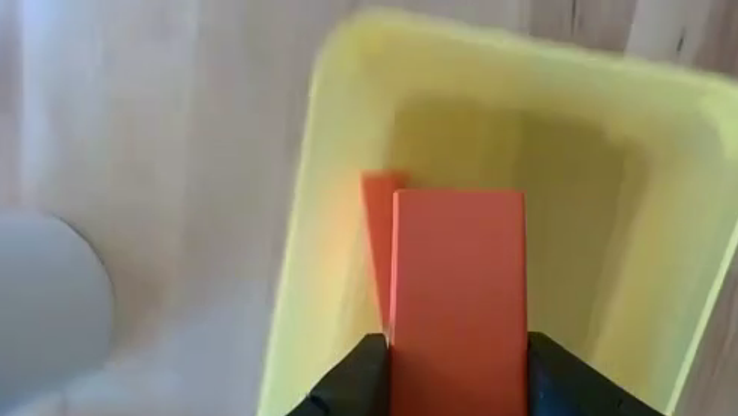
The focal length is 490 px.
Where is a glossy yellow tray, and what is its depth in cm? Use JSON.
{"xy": [628, 140], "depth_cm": 19.1}
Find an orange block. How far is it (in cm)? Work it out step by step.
Position in the image: (458, 311)
Edges: (390, 336), (524, 336)
Apparent size = 524 - 390 = 134 px
Real size ≈ 2.6 cm
Depth = focal length * real size / apparent size = 490 * 2.6 / 134 = 9.5 cm
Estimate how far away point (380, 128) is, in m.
0.206
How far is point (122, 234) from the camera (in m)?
0.235
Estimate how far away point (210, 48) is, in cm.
21.1
